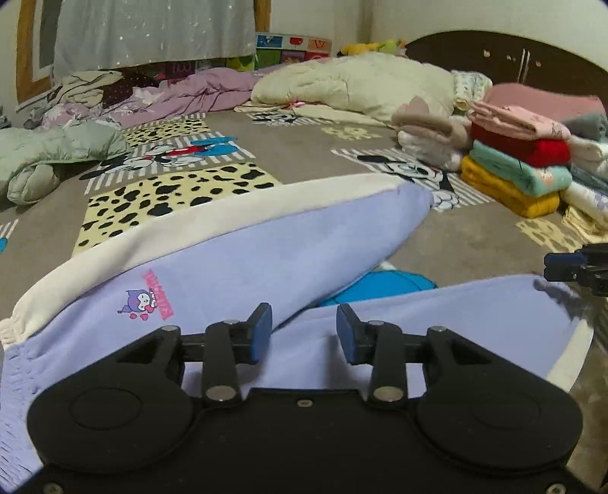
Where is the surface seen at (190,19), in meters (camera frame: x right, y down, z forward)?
(-0.601, -1.174, 1.036)

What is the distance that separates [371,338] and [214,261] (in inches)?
7.55

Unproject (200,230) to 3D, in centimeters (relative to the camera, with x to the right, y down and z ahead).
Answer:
(-10.6, -1.4, 27.4)

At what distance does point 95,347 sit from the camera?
15.5cm

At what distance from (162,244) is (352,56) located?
1.15 metres

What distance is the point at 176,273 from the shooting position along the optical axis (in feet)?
0.77

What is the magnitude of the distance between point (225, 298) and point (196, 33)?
1.54 m

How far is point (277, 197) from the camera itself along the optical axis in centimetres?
32.6

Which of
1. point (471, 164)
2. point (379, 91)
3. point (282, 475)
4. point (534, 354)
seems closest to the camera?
point (282, 475)

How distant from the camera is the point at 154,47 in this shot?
1.04 m

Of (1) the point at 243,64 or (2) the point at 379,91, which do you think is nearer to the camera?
(2) the point at 379,91

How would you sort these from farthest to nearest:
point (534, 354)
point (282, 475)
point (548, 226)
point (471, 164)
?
point (471, 164) → point (548, 226) → point (534, 354) → point (282, 475)

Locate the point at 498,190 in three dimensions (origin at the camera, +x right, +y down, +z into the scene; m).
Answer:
(0.368, -0.103, 0.441)

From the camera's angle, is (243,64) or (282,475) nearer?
(282,475)

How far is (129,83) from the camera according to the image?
98.3 centimetres

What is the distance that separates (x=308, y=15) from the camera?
1.36 meters

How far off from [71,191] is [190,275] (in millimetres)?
418

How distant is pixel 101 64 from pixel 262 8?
95.5 centimetres

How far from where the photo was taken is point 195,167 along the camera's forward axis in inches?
18.36

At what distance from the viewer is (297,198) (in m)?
0.34

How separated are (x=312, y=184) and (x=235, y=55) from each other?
4.535ft

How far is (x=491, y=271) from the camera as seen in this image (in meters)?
0.27
